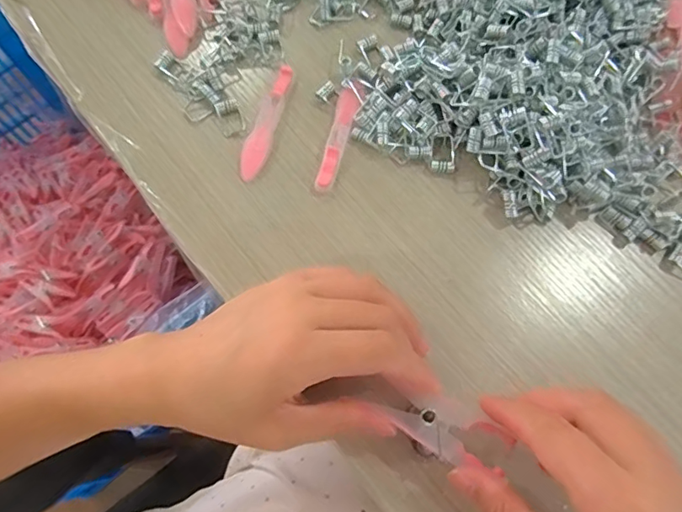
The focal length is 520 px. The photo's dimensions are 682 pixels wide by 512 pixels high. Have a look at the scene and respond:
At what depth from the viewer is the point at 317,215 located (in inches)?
11.70

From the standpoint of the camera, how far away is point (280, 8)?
0.345m

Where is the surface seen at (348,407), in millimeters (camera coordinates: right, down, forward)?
(3, 68, 231)

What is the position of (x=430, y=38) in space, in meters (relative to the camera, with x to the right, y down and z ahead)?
(0.058, -0.140, 0.333)

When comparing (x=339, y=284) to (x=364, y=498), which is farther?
(x=364, y=498)

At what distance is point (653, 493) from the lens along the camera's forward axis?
16.8cm

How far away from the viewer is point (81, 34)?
34.4 cm

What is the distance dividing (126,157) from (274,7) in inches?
5.51

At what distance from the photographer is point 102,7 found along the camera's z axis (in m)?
0.352

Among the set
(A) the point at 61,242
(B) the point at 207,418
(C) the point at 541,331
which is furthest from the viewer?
(A) the point at 61,242

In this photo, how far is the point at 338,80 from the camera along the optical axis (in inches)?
12.80

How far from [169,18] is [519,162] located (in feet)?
0.791

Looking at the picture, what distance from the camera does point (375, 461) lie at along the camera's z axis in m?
0.249

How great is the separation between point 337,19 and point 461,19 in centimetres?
8.2

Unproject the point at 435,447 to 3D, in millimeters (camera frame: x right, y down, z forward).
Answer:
(42, 85, 229)

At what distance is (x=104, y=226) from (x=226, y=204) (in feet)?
1.755

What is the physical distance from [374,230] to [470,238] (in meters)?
0.054

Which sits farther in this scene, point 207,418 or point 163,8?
point 163,8

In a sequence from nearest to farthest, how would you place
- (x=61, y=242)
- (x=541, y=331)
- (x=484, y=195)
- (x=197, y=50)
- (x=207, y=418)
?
(x=207, y=418) < (x=541, y=331) < (x=484, y=195) < (x=197, y=50) < (x=61, y=242)

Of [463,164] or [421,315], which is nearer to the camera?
[421,315]

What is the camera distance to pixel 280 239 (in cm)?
29.1

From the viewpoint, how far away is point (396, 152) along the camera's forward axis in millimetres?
307

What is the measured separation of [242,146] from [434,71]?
0.123 m
